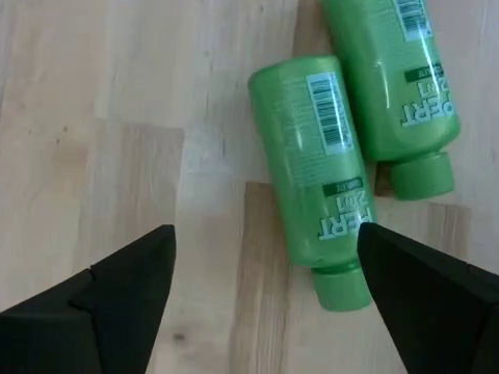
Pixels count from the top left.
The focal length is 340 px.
Follow the gripper's pointing line: does it get within 3 centimetres of the green tube at (296,88)? Yes or no?

no

What's the forward offset of the green tube at (296,88) from the fingertips along the tool axis in centimetres? Digits only.

4.0

